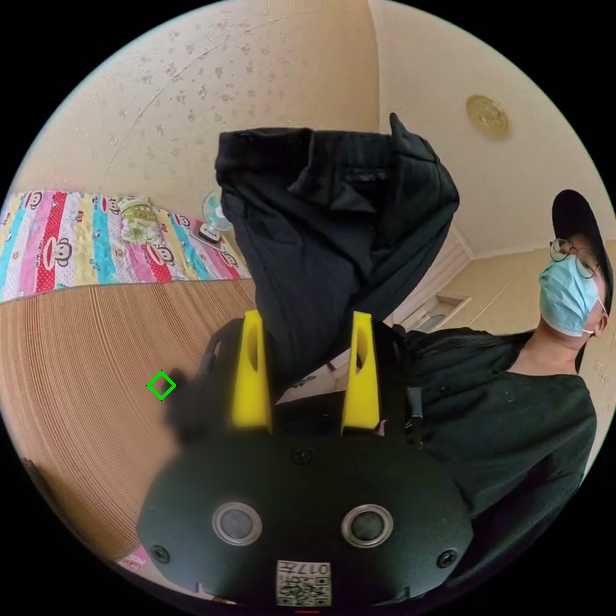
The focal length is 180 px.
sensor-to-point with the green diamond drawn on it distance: 476 millimeters
